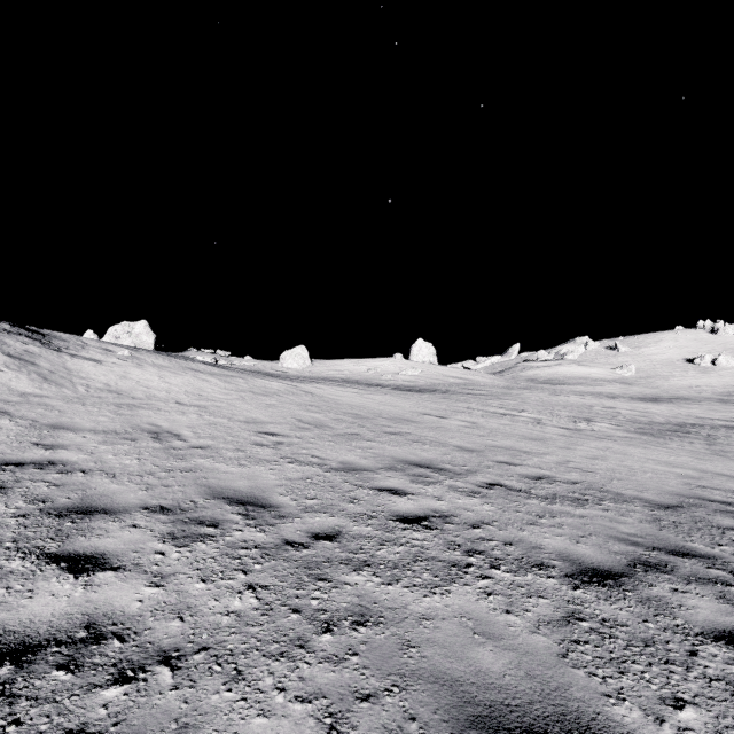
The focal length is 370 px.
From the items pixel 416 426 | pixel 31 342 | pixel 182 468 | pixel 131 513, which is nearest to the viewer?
pixel 131 513

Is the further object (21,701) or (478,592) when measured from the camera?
(478,592)

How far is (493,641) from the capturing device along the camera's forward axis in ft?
9.41

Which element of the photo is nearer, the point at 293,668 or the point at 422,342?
the point at 293,668

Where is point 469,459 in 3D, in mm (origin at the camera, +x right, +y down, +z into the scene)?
(2498, 2246, 8930)

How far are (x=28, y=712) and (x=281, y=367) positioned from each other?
35.5 metres

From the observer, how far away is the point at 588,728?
85.9 inches

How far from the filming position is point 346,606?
3.14 metres

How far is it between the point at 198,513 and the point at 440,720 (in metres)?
3.49

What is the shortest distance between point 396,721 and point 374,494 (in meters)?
3.75

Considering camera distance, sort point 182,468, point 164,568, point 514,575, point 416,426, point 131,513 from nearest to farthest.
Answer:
point 164,568 → point 514,575 → point 131,513 → point 182,468 → point 416,426

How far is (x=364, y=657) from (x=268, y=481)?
370 centimetres

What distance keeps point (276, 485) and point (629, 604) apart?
4557 mm

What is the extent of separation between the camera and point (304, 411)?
12664 millimetres

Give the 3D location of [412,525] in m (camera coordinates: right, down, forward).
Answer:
(0.61, 2.12, 4.90)

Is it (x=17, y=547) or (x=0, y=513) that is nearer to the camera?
(x=17, y=547)

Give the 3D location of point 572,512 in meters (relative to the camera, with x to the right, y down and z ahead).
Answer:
(3.41, 2.40, 6.07)

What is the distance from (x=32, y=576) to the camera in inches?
120

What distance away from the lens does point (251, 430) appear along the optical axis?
30.3ft

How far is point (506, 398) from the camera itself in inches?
1019

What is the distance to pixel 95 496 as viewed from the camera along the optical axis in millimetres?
4660

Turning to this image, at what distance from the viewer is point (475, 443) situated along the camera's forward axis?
1096 cm

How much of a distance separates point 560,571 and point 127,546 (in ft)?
15.0
